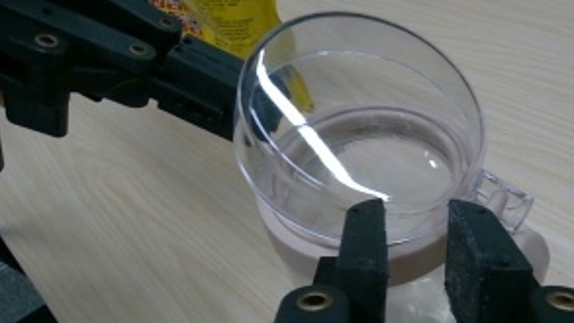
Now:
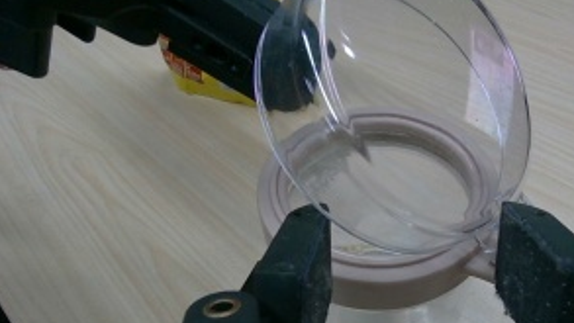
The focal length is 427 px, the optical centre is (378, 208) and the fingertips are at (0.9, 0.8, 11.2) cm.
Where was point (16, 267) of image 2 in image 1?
[62, 277]
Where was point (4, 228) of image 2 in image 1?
[50, 242]
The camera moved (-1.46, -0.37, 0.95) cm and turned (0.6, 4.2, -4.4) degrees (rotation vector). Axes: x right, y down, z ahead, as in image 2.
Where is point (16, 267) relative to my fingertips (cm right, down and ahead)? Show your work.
Same point in image 1: (62, 277)
Lens distortion: small, but the point shifts too little to triangulate reliably
Depth by eye: about 22.3 cm
Right of the camera: about -19.1 cm
Down from the camera: about 3.1 cm
Offset = (right, down, depth) - fingertips = (-19.1, 3.1, 22.3) - (0.9, 0.8, 11.2) = (-20.0, 2.3, 11.1) cm
Would the fingertips close on that exact spot? no
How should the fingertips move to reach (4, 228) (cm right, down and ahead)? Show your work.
Same point in image 1: (50, 242)
Lens distortion: small
With the camera's turn undone = (50, 242) rotated by (-0.6, -4.2, 4.4) degrees = (-5, 221)
Disparity in x = -5 - 4 = -9 px, too small to triangulate
Depth by eye: about 24.0 cm
Right of the camera: about -21.3 cm
Down from the camera: about 1.1 cm
Offset = (right, down, depth) - fingertips = (-21.3, 1.1, 24.0) - (0.9, 0.8, 11.2) = (-22.2, 0.3, 12.8) cm
Would the fingertips close on that exact spot? no
